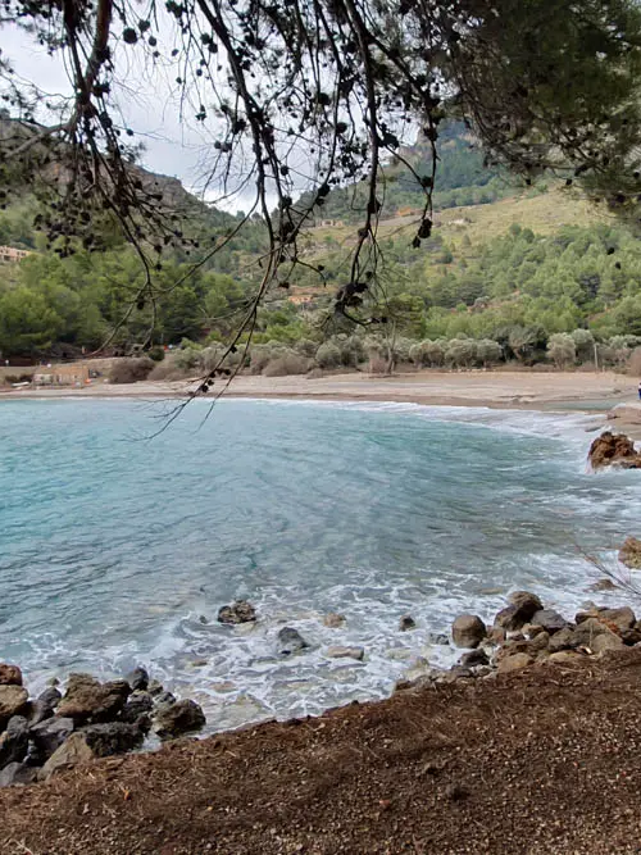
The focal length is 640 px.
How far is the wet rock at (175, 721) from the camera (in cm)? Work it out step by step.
Edge pixels: (152, 727), (203, 712)
True size ≈ 36.0 cm
Apparent size = sqrt((203 - 152)^2 + (727 - 712)^2) = 53 px
Distance from the camera = focal length * true size / apparent size = 640 * 36.0 / 53 = 434.7 cm
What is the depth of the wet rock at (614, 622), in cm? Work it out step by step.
Edge pixels: (595, 616), (635, 616)
True size ≈ 31.2 cm
Apparent size = 635 - 595 = 40 px
Distance from the camera = focal length * true size / apparent size = 640 * 31.2 / 40 = 499.2 cm
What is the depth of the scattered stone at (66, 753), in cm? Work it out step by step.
Edge pixels: (39, 774), (93, 751)
True size ≈ 32.6 cm
Apparent size = sqrt((93 - 39)^2 + (774 - 751)^2) = 59 px
Distance from the camera = focal length * true size / apparent size = 640 * 32.6 / 59 = 353.6 cm
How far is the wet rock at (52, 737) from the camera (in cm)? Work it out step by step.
Edge pixels: (72, 721), (36, 759)
True size ≈ 33.0 cm
Apparent size = sqrt((72 - 36)^2 + (759 - 721)^2) = 52 px
Distance from the camera = focal length * true size / apparent size = 640 * 33.0 / 52 = 406.2 cm
